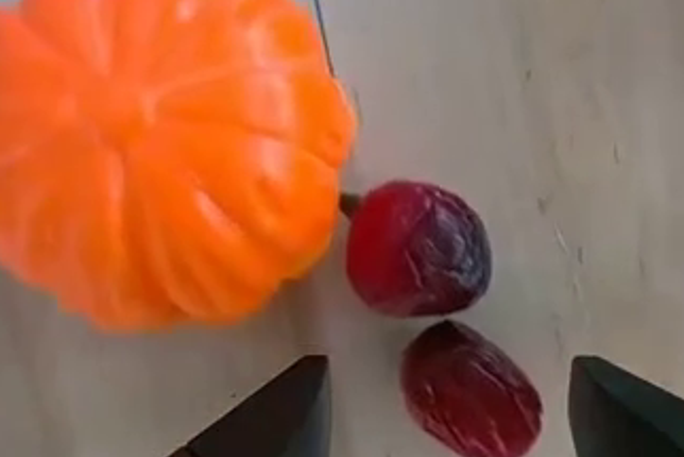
how much distance between gripper fingers and the orange pumpkin near column 154, row 132
[meters] Just the number. 0.060
